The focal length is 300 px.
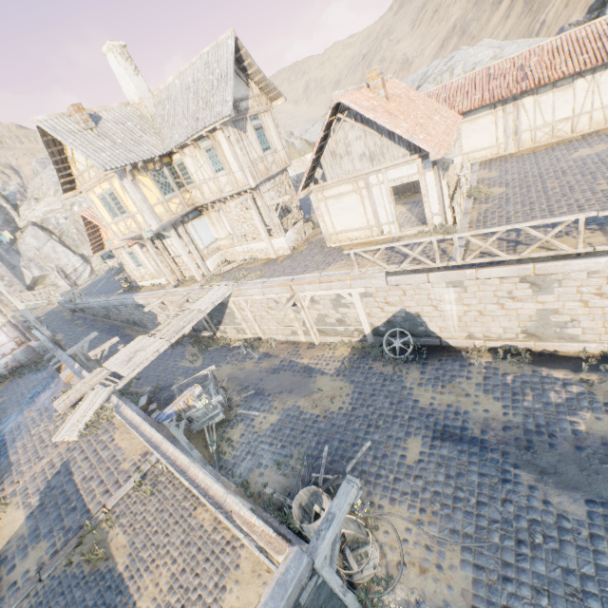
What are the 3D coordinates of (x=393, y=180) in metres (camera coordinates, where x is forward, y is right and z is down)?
(12.39, 3.66, -5.05)

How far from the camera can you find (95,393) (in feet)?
37.1

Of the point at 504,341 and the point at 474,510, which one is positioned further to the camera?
the point at 504,341

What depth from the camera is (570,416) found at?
809cm

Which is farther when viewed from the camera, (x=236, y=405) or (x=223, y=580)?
(x=236, y=405)

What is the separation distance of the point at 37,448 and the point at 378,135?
16317mm

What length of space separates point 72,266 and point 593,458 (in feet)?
193

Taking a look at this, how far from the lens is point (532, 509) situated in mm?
6812

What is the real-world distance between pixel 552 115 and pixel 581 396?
15.4m

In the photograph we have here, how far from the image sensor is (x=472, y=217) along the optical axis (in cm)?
1252

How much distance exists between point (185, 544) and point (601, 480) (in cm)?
895

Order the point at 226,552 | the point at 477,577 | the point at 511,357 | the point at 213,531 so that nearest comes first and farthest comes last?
the point at 226,552, the point at 213,531, the point at 477,577, the point at 511,357

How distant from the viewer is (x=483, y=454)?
8102mm

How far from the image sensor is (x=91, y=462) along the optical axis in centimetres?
855

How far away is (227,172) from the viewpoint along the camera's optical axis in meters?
15.2

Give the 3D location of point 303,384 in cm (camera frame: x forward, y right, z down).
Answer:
(1285, -2, 339)

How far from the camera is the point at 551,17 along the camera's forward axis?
3734 cm

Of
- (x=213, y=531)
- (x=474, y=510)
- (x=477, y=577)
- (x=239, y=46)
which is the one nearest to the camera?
(x=213, y=531)

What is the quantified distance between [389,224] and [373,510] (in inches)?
424

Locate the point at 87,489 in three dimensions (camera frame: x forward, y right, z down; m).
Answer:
(7.72, -5.49, 4.72)

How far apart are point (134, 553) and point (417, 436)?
751 cm

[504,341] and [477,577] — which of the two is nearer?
[477,577]

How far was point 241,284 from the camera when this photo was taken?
50.9ft
